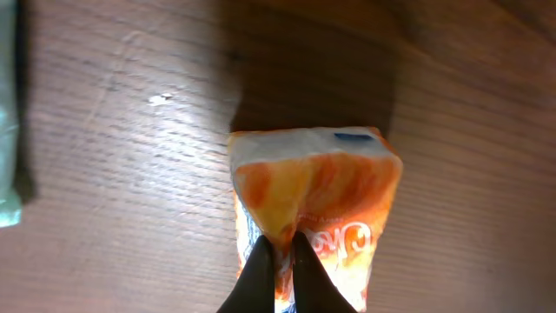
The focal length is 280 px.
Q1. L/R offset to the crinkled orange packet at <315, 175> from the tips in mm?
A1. right by 12 mm

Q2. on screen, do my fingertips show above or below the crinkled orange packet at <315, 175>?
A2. below

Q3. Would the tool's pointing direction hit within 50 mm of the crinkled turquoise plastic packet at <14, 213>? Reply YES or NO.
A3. NO

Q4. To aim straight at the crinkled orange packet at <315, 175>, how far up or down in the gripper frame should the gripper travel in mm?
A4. up by 31 mm

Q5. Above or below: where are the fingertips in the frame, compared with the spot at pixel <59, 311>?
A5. above

